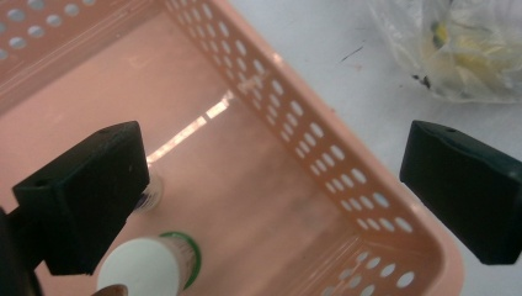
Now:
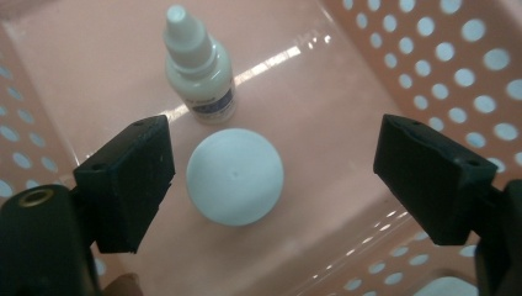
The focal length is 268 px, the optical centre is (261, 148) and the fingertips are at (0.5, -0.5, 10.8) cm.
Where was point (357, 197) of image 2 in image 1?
[279, 257]
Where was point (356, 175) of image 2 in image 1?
[275, 237]
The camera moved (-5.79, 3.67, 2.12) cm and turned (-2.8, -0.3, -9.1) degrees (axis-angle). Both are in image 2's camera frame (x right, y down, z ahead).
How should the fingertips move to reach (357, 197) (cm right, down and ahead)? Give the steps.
In image 1: (279, 257)
Lens distortion: small
Without the rotation = (279, 257) rotated by (2.8, 0.3, 9.1) degrees = (264, 244)
Shift in x = 264 − 357 = -93 px
Pixels from centre = 264 − 261 = 3 px
Depth = (focal length × move right − pixels from centre × move ahead) / shift = (268 × (-5.79) − 3 × 2.12) / (-93) = (-1551.72 − 6.36) / (-93) = -1558.08 / (-93) = 16.8 cm
Right of the camera = (x − centre x) × depth / focal length = (357 − 261) × 16.8 / 268 = 6.0 cm
Down from the camera = (y − centre y) × depth / focal length = (197 − 148) × 16.8 / 268 = 3.1 cm
From the fingertips = (right, down, depth) − fingertips = (6.0, 3.1, 16.8) − (0.5, -0.5, 10.8) = (5.5, 3.6, 6.0) cm
If I closed now, would that point be between the fingertips? no
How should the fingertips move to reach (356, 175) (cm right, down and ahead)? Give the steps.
In image 1: (275, 237)
Lens distortion: small
Without the rotation = (275, 237) rotated by (2.8, 0.3, 9.1) degrees = (263, 224)
Shift in x = 263 − 356 = -93 px
Pixels from centre = 263 − 261 = 2 px
Depth = (focal length × move right − pixels from centre × move ahead) / shift = (268 × (-5.79) − 2 × 2.12) / (-93) = (-1551.72 − 4.24) / (-93) = -1555.96 / (-93) = 16.7 cm
Right of the camera = (x − centre x) × depth / focal length = (356 − 261) × 16.7 / 268 = 5.9 cm
Down from the camera = (y − centre y) × depth / focal length = (175 − 148) × 16.7 / 268 = 1.7 cm
From the fingertips = (right, down, depth) − fingertips = (5.9, 1.7, 16.7) − (0.5, -0.5, 10.8) = (5.4, 2.2, 5.9) cm
If I closed now, would that point be between the fingertips? no
